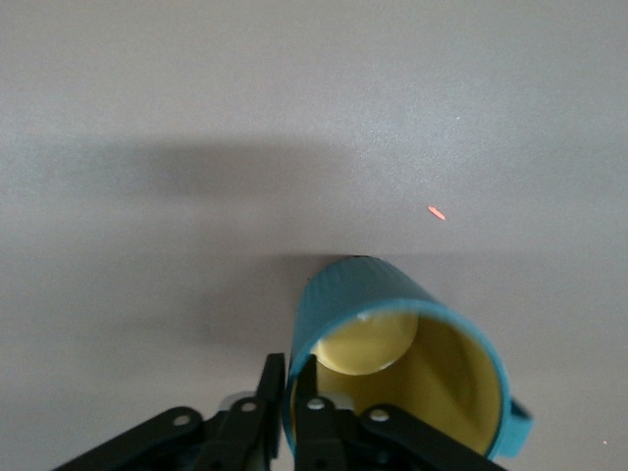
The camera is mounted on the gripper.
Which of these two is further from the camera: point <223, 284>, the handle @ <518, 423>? point <223, 284>
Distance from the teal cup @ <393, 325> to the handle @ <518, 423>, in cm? 8.4 cm
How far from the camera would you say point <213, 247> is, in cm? 21.7 cm
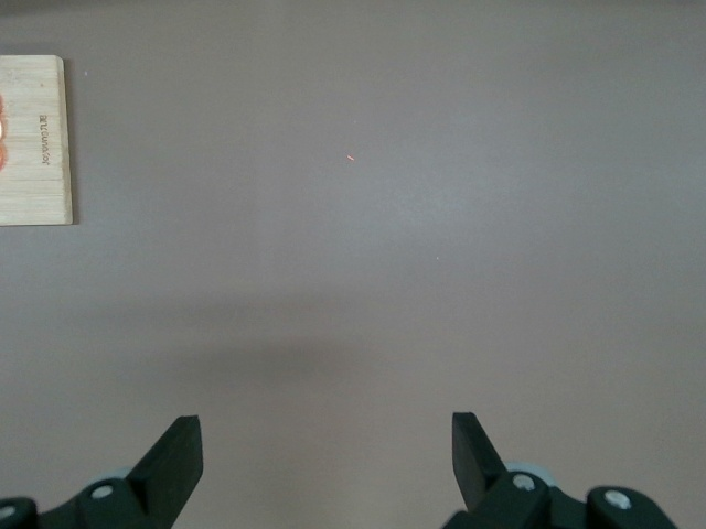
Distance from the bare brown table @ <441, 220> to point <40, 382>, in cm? 65.3 cm
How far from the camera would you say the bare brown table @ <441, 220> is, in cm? 62.9 cm
